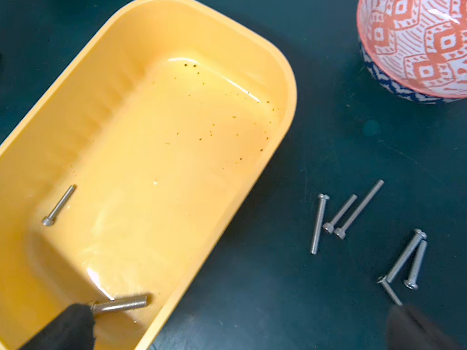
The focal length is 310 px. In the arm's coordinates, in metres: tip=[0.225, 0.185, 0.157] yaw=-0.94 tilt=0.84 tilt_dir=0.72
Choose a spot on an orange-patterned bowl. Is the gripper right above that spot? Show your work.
Orange-patterned bowl: at (445, 20)
Where the gripper would land: (254, 297)
Offset right in the picture ≈ 0.169 m
Offset up in the picture ≈ 0.205 m
Picture right, in the arm's axes = (cos(yaw), sin(yaw)) = (cos(-0.94), sin(-0.94)) = (0.590, -0.808)
Picture up, in the arm's axes = (-sin(yaw), cos(yaw)) = (0.808, 0.590)
Move = offset right * picture right + offset up * picture up = 0.169 * (0.590, -0.808) + 0.205 * (0.808, 0.590) = (0.265, -0.016) m
Target = tip + move = (0.225, 0.185) + (0.265, -0.016) = (0.490, 0.169) m
Length of the move = sqrt(0.265^2 + (-0.016)^2) = 0.265 m
Lined up (within 0.02 m)? 0.265 >= 0.02, so no
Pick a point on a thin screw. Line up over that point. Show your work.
Thin screw: at (339, 230)
Where the gripper would land: (254, 297)
Offset right in the picture ≈ 0.067 m
Offset up in the picture ≈ 0.045 m
Picture right, in the arm's axes = (cos(yaw), sin(yaw)) = (cos(-0.94), sin(-0.94)) = (0.590, -0.808)
Picture up, in the arm's axes = (-sin(yaw), cos(yaw)) = (0.808, 0.590)
Move = offset right * picture right + offset up * picture up = 0.067 * (0.590, -0.808) + 0.045 * (0.808, 0.590) = (0.076, -0.028) m
Target = tip + move = (0.225, 0.185) + (0.076, -0.028) = (0.301, 0.157) m
Length of the move = sqrt(0.076^2 + (-0.028)^2) = 0.081 m
Lined up to begin with (within 0.02 m)? 0.081 >= 0.02, so no
